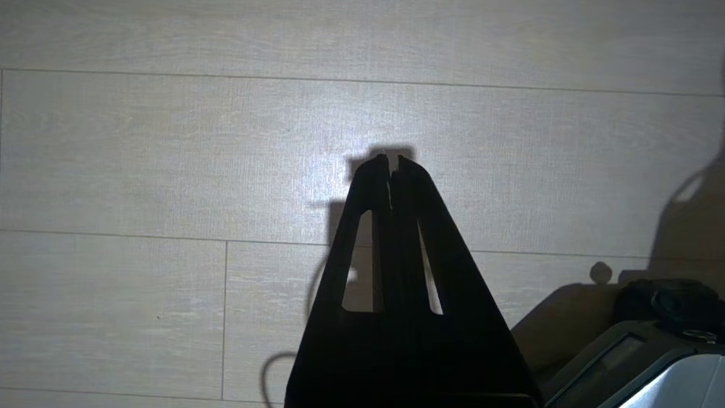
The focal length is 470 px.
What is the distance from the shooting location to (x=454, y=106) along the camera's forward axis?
55.9cm

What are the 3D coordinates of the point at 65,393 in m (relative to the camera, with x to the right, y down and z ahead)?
(-0.369, 0.236, 0.574)

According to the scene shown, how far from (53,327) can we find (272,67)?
1.378ft

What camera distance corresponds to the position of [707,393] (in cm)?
32.8

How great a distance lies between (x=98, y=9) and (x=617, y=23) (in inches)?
24.45

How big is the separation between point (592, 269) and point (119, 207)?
1.886 ft

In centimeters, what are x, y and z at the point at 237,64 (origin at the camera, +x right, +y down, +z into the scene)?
(-15.0, -16.7, 55.5)

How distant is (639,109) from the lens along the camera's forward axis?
56.1 cm

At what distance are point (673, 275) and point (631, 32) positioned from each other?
0.963 ft

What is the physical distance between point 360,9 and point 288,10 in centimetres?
8.6

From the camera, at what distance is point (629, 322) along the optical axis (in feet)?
1.308

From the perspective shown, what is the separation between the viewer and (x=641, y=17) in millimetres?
555

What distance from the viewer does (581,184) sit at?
565mm

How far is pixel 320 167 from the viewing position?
561 mm

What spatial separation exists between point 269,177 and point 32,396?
0.405 meters

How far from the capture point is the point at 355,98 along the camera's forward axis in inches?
21.97

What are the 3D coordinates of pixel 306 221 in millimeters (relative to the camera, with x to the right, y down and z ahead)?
(-67, 20, 563)

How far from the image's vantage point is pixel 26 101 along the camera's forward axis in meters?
0.557
